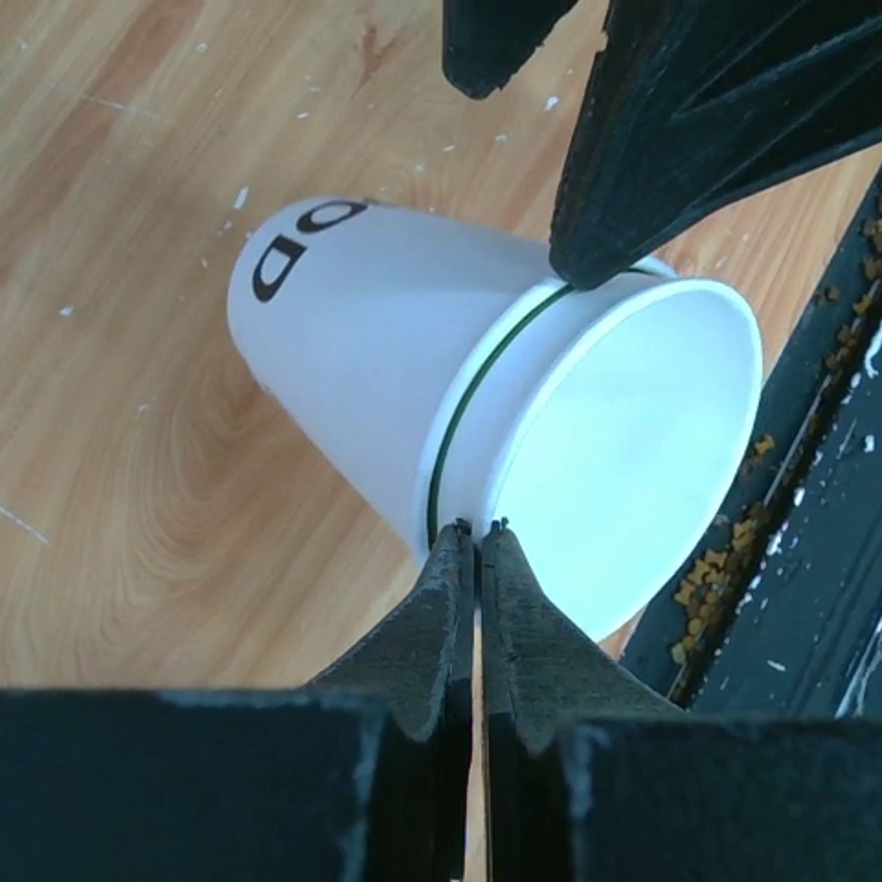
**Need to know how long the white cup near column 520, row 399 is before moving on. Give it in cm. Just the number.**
14.0

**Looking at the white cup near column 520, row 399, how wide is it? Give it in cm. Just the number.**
6.5

